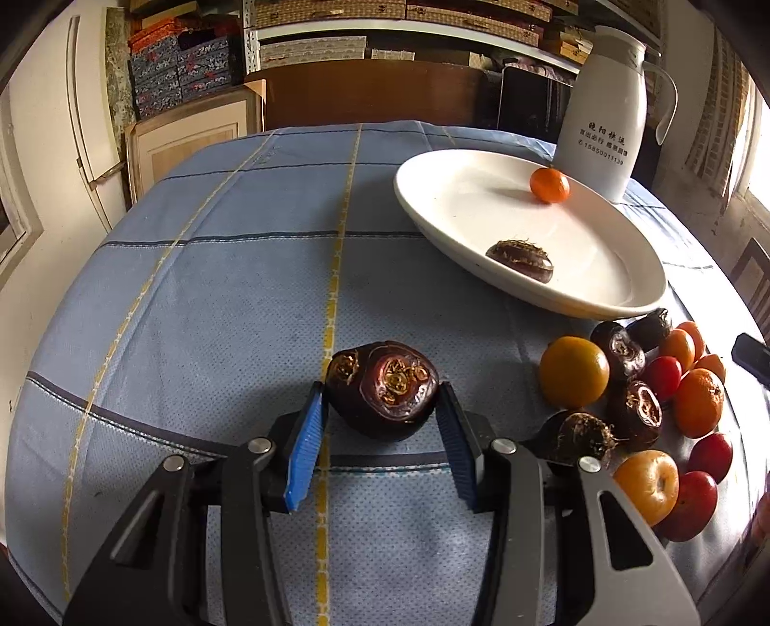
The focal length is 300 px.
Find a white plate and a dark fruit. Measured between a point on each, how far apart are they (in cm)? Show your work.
White plate: pixel (469, 201), depth ~ 25.6 cm
Dark fruit: pixel (380, 387), depth ~ 10.9 cm
Offset across the image ~ 15.9 cm
Depth offset = 25.6 - 10.9 = 14.7 cm
Total distance = sqrt(offset across the image**2 + depth offset**2) = sqrt(15.9**2 + 14.7**2) = 21.7 cm
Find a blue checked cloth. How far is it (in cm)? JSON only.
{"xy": [207, 320], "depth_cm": 16.2}
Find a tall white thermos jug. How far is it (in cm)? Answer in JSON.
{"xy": [600, 137], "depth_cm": 28.0}
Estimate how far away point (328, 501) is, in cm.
10.3
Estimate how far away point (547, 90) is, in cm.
165.5
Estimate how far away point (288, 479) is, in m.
0.067
